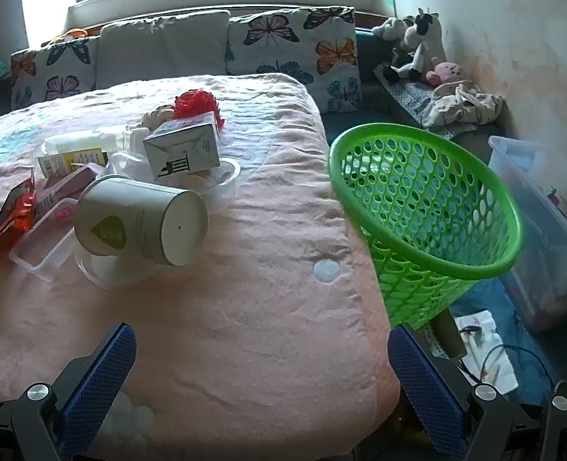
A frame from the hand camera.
Seen from the camera, which is farther off, the small grey-and-white carton at column 183, row 148 or the green perforated plastic basket at column 427, row 209?
Answer:
green perforated plastic basket
Need the closer of point column 67, row 3 and point column 136, row 230 to the camera.
Answer:
point column 136, row 230
What's the camera depth reading for point column 493, row 123 (cm)? Digits only.
Answer:
87
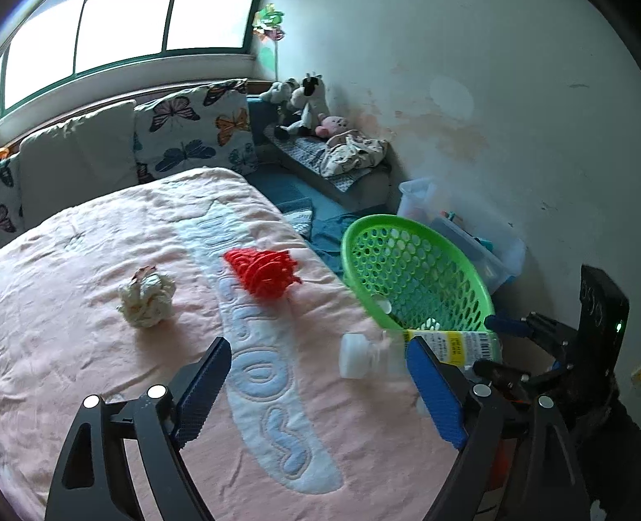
Seen from the camera, which is farther off, the bottle at column 391, row 356 or the crumpled paper ball at column 147, row 299?
Answer:
bottle
Need the closer of point column 251, row 195 and point column 208, row 404 to the camera.
Answer:
point column 208, row 404
What's the camera depth reading for point column 307, row 179 (cm)? Digits only.
Answer:
116
